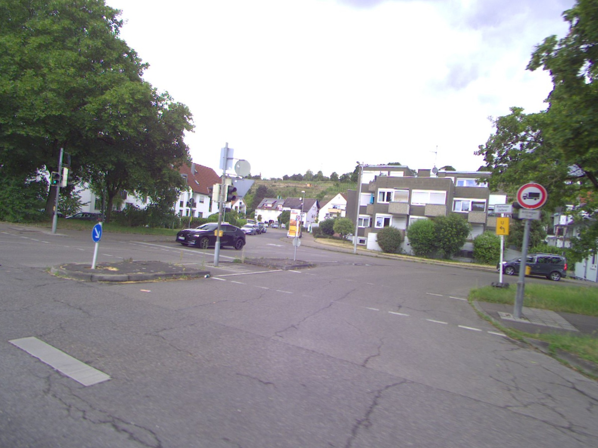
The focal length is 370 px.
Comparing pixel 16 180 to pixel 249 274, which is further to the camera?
pixel 16 180

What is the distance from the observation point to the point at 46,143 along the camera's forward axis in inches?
782

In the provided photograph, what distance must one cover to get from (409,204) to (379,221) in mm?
4544

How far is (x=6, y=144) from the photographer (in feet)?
53.2

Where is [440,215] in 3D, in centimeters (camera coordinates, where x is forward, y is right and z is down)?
(3538, 1352, -79)

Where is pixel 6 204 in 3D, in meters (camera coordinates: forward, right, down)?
(18.23, -14.56, -0.94)

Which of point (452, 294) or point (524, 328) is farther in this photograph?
point (452, 294)

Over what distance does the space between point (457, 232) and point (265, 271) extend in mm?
26399

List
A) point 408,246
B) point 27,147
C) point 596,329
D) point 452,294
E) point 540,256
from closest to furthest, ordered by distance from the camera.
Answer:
point 596,329
point 452,294
point 27,147
point 540,256
point 408,246

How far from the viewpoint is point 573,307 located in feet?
34.4

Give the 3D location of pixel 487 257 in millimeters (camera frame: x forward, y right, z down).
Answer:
(33583, 17136, 2889)

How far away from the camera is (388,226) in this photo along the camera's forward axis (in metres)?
38.6

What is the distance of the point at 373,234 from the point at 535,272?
1665 centimetres

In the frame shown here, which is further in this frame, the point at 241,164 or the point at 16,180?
the point at 16,180

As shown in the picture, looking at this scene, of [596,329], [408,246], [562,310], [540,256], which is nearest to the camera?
[596,329]

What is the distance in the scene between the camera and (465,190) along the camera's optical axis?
4319 cm

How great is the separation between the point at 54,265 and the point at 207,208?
58.8 metres

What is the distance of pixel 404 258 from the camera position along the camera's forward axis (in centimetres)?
3220

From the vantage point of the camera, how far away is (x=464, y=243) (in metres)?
34.4

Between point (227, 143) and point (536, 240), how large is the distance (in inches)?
1189

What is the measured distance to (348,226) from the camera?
44.1 metres

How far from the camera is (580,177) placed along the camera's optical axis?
54.7ft

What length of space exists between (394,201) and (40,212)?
32749mm
